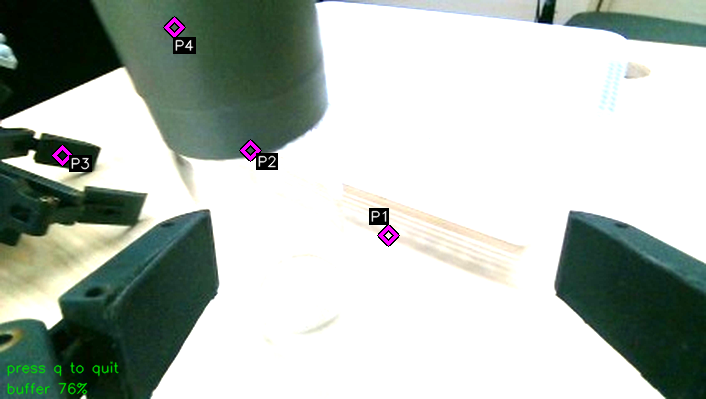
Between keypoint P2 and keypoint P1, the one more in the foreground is keypoint P2.
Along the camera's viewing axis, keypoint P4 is 8 cm out.
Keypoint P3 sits 29 cm from the camera.
